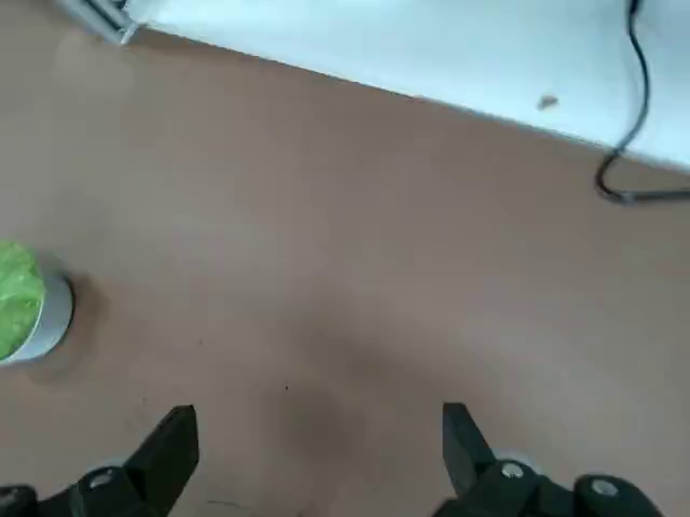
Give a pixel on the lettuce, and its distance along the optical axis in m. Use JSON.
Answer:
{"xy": [14, 311], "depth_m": 0.430}

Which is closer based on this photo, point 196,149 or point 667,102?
point 667,102

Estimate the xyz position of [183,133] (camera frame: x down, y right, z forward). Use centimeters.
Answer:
(-15.1, -19.2, 49.2)

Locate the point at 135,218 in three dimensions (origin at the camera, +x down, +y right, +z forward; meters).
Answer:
(-0.049, -0.244, 0.480)

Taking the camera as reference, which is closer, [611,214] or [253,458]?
[611,214]

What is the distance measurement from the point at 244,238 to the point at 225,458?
209 mm

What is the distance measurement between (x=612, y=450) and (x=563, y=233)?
0.542 feet

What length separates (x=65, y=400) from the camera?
0.444 meters

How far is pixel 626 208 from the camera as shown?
33.2 centimetres

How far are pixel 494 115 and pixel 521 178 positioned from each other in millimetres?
68

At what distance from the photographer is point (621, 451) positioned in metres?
0.292

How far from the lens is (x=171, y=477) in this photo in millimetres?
121

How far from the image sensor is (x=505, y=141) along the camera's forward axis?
37.5cm

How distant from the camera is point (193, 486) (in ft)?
1.241

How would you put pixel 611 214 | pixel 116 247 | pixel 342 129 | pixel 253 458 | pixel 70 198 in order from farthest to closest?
pixel 70 198 → pixel 116 247 → pixel 342 129 → pixel 253 458 → pixel 611 214

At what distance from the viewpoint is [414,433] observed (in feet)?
1.101

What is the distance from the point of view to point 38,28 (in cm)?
63.2

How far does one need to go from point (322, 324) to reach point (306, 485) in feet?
0.444
